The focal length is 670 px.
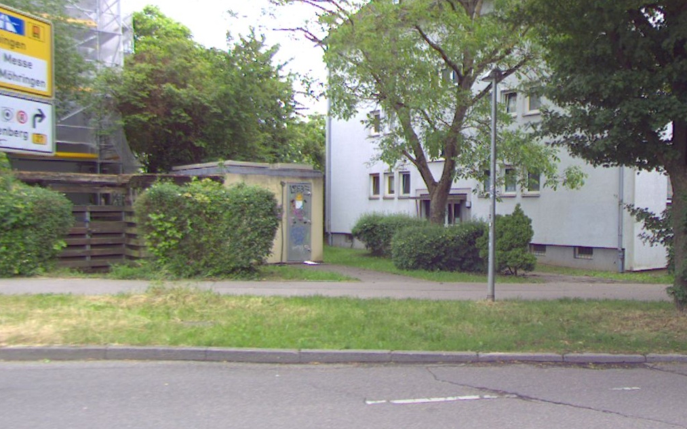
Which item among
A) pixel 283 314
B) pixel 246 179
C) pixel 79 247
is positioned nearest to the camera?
pixel 283 314

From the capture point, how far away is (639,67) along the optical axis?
8.00 metres

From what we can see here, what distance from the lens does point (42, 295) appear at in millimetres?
10460

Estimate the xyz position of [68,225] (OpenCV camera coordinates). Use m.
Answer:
(-6.76, 0.28, 17.98)

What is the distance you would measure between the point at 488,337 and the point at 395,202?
21.4 m

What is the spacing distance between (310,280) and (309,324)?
578 centimetres

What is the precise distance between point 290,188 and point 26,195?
6922mm

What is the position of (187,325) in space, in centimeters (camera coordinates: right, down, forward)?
(-179, 126, 818)

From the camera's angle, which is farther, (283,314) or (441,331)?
(283,314)

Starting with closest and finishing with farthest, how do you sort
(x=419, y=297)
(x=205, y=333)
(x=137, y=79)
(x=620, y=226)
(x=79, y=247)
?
(x=205, y=333) < (x=419, y=297) < (x=79, y=247) < (x=620, y=226) < (x=137, y=79)

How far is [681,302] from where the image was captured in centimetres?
878

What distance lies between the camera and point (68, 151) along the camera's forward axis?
22429 millimetres

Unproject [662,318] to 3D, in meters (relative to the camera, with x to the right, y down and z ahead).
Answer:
(4.31, 1.36, 8.50)

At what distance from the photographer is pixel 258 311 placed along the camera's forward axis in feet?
30.9

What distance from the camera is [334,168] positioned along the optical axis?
33.5 metres

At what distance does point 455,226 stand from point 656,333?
34.3ft

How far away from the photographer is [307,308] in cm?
947

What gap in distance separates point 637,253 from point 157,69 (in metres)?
15.8

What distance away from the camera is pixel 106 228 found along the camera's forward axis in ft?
60.9

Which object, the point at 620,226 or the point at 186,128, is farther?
the point at 186,128

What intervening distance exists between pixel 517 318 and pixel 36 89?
6.97 metres

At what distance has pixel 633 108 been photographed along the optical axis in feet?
26.9

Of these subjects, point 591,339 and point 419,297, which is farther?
point 419,297
